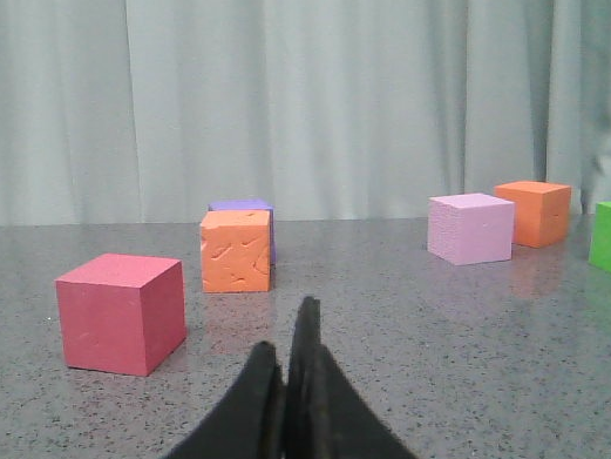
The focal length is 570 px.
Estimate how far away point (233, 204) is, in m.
0.595
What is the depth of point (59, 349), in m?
0.412
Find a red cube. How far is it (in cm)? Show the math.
Pixel: (122, 314)
Endpoints: (60, 318), (184, 311)
Size in the image = √((184 - 60)² + (318 - 311)²) = 124 px
Physical size ≈ 8.1 cm
Distance = focal length × physical size / size in the image = 570 × 8.1 / 124 = 37.2 cm
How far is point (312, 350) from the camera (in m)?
0.112
